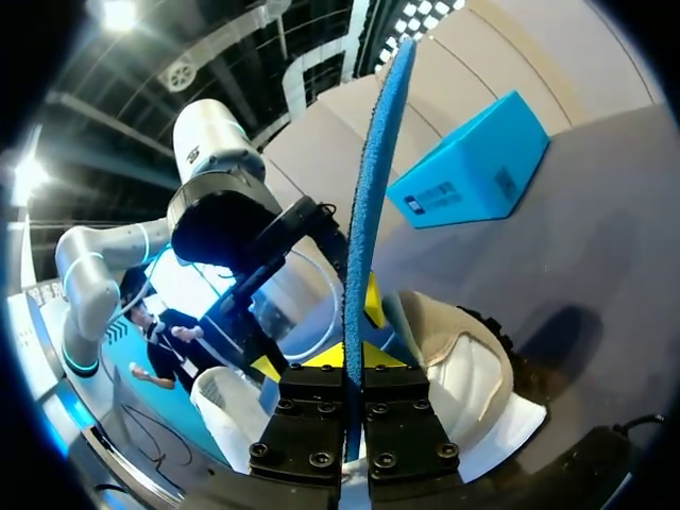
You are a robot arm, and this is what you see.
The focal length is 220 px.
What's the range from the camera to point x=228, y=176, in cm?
13.0 cm.
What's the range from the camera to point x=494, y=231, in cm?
29.4 cm.
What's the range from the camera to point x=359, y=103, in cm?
160.9 cm.
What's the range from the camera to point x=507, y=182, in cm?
28.1 cm.
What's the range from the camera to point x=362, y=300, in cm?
8.1 cm.
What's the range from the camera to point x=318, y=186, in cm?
174.8 cm.
